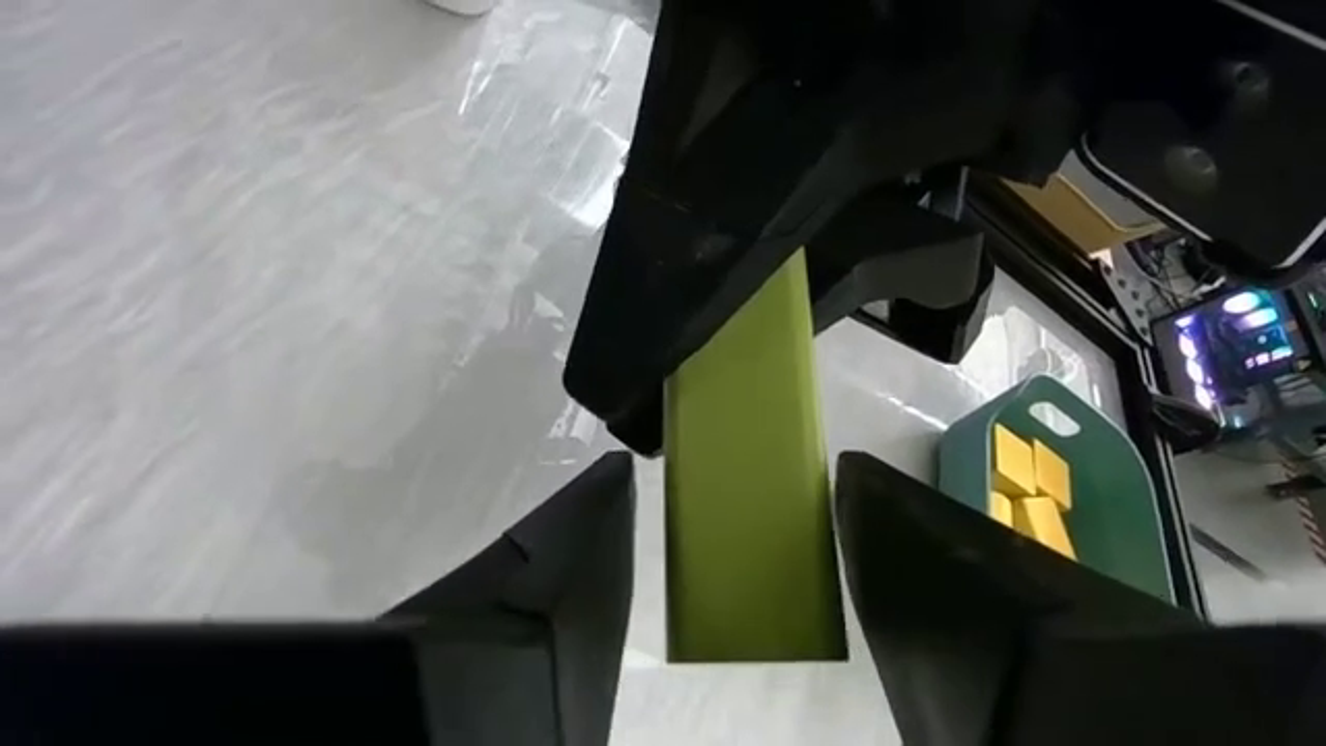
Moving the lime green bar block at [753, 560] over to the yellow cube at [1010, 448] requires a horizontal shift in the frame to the right.
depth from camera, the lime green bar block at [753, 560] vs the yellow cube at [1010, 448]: closer
